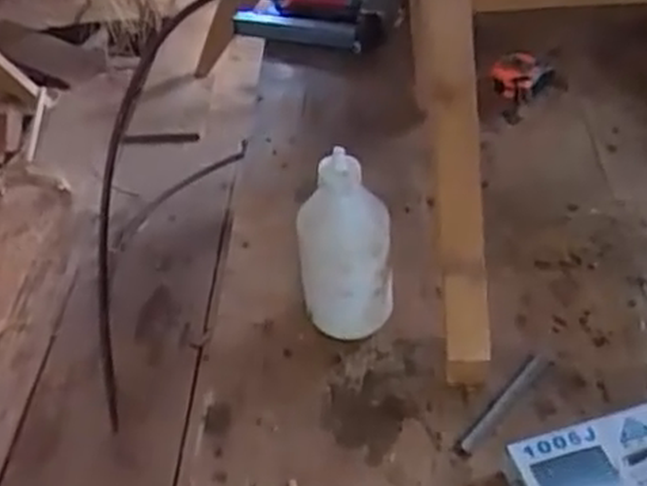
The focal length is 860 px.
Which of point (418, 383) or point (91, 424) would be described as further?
point (91, 424)

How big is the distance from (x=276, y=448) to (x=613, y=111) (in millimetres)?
550

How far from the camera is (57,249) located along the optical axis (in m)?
1.99

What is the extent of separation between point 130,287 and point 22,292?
0.828 feet

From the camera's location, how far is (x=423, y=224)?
840 mm

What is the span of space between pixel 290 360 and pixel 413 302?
12.0cm

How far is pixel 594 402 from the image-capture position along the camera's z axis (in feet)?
2.22

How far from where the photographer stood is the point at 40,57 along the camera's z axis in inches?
108.92

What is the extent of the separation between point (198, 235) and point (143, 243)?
0.13m

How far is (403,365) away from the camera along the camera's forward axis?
0.72 meters

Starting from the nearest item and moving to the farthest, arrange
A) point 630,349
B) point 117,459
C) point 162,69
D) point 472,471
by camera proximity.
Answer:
point 472,471 → point 630,349 → point 117,459 → point 162,69

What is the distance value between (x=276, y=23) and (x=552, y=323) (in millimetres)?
576

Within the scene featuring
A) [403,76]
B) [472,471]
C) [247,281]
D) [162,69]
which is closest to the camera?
[472,471]

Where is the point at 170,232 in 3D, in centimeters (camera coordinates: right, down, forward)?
(-35.8, -2.4, 201.0)

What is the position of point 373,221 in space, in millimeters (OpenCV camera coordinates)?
(38, -16, 660)

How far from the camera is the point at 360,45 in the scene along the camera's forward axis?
1068 mm

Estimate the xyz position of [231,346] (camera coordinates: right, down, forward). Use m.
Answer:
(-0.080, 0.089, 0.750)

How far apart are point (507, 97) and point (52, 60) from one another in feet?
6.96

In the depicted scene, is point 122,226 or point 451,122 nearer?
point 451,122

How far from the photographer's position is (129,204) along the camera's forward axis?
213.9cm

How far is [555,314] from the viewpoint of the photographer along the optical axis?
0.75m

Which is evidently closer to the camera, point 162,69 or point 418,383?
point 418,383

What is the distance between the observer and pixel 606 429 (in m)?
0.62
